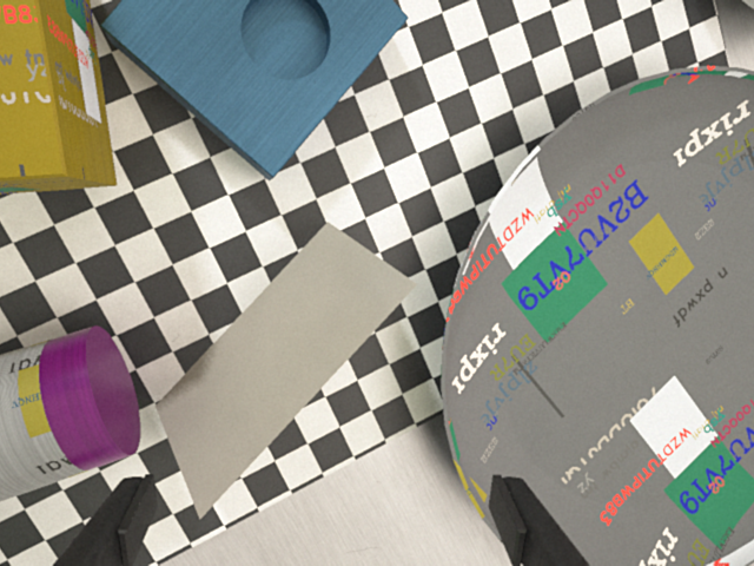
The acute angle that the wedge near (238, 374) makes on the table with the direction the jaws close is 47 deg.
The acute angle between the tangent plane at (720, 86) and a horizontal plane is 38 deg.
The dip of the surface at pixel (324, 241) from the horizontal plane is 63 deg.
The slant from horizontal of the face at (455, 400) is 33 deg.
